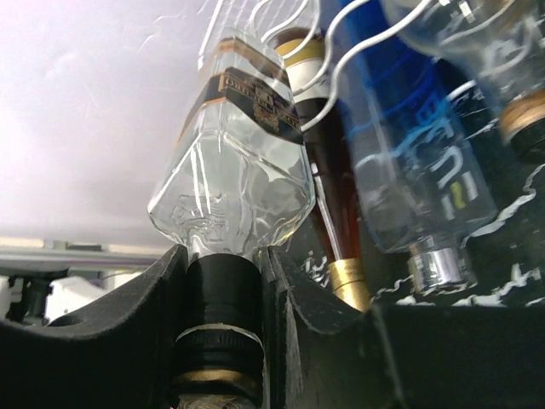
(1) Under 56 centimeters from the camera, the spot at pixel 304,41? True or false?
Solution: true
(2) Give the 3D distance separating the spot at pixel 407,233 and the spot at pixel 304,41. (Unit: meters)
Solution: 0.247 meters
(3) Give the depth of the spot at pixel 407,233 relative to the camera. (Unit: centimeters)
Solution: 24.0 centimeters
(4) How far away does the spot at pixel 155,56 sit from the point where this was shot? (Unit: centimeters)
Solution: 50.9 centimeters
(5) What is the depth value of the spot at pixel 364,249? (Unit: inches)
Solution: 14.5 inches
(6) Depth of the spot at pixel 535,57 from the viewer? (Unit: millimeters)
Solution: 195 millimeters
